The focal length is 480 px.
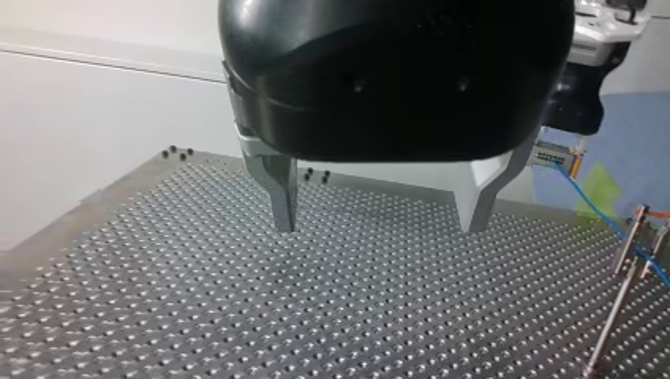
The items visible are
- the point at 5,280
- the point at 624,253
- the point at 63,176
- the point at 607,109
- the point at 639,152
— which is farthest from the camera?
the point at 63,176

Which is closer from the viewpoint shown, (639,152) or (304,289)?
(304,289)

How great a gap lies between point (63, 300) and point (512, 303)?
45.2cm

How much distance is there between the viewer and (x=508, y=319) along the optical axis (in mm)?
500

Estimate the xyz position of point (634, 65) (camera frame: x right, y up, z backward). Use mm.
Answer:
(765, 362, -1252)

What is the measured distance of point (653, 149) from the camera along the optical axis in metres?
1.035

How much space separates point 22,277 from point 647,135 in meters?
1.171

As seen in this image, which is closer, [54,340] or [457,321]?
[54,340]

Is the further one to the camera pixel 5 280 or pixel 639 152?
pixel 639 152

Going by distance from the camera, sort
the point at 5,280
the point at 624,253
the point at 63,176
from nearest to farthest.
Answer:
the point at 624,253, the point at 5,280, the point at 63,176

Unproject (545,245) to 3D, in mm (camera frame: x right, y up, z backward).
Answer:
(285, -57, -668)

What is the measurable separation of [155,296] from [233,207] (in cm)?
21.2

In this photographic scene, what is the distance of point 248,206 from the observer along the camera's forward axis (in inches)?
26.26

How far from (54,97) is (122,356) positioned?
120.0cm

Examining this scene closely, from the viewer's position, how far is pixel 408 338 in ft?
1.489

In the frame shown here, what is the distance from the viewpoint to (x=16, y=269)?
0.478 m

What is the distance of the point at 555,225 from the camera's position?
0.736 m

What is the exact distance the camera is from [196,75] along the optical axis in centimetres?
125.9

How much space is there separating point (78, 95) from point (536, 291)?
1280 millimetres

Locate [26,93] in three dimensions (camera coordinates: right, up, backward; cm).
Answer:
(-87.7, 30.9, -134.1)

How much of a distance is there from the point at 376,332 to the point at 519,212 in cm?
40.5

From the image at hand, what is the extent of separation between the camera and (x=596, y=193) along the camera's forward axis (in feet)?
2.612

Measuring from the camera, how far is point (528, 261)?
0.620m
